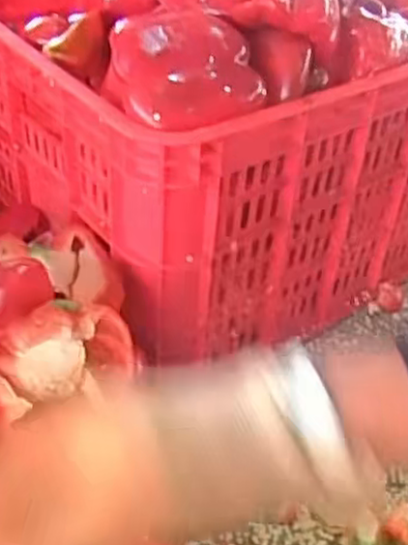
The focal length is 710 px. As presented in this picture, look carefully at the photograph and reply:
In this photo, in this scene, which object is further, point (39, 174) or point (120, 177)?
point (39, 174)

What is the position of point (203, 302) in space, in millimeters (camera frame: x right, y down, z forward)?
(0, 24, 585)

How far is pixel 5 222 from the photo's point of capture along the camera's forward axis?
27.85 inches

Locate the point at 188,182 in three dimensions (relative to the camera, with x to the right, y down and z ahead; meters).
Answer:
(-0.011, -0.062, 0.491)

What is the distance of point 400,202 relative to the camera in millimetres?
730

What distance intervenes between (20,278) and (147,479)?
0.875ft

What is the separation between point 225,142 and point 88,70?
140mm

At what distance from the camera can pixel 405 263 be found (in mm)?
825

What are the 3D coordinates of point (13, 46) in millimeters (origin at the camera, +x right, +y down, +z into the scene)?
(-148, -175, 557)

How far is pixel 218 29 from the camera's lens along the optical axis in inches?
19.55

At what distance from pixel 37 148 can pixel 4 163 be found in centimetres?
7.6

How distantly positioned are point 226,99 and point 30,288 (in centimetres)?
18.8

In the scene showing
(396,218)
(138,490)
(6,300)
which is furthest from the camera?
(396,218)

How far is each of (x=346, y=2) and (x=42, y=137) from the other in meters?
0.288

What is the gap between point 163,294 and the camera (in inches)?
21.90

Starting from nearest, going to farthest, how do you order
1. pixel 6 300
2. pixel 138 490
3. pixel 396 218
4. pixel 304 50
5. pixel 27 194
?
1. pixel 138 490
2. pixel 6 300
3. pixel 304 50
4. pixel 27 194
5. pixel 396 218

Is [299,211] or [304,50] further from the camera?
[299,211]

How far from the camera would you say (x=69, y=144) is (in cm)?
57.6

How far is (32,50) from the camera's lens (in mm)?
544

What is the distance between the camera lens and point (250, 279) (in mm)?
620

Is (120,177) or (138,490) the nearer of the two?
(138,490)

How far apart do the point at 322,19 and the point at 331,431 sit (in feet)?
1.212

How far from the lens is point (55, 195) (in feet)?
2.061
